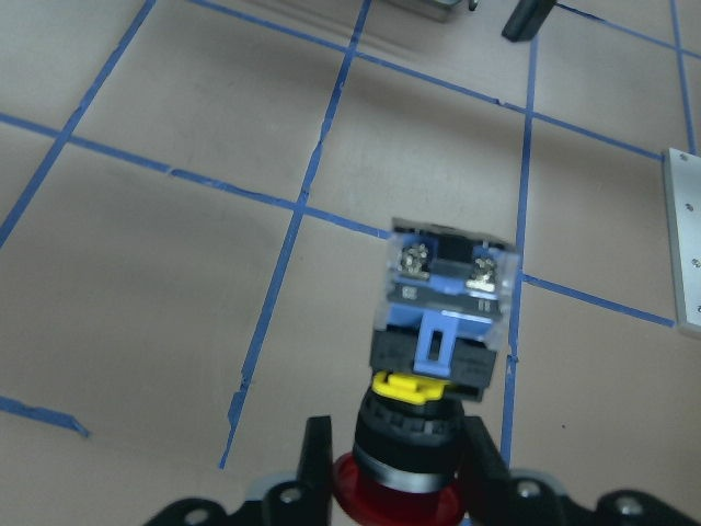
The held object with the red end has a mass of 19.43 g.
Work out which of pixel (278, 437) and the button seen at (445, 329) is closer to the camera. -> the button seen at (445, 329)
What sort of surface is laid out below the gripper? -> A flat, plain beige-grey surface
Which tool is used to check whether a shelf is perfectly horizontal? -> A spirit level
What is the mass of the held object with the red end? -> 19.43 g
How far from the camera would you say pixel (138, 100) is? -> 52.7 centimetres
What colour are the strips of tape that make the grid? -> The strips of tape are blue.
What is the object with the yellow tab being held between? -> The gripper's two black fingers
